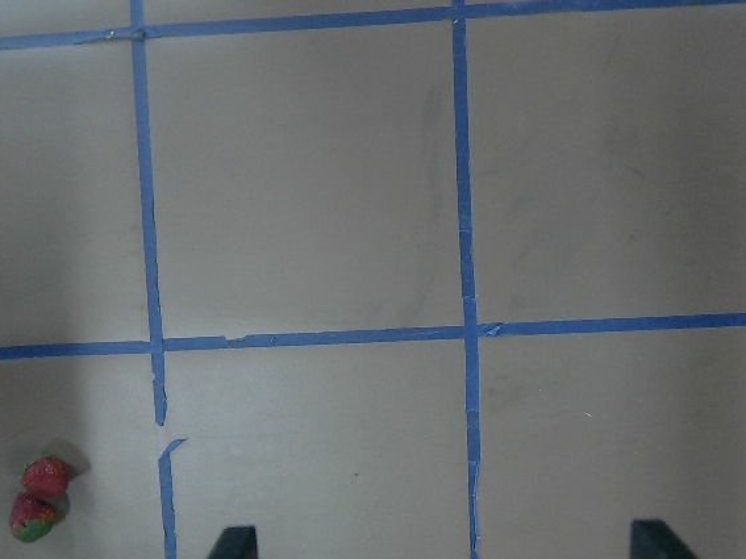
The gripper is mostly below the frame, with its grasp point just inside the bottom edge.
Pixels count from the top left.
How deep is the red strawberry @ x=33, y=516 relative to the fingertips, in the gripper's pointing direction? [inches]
11.4 inches
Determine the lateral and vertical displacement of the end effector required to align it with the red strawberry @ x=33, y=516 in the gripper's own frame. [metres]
Left: 0.290 metres, then down: 0.125 metres
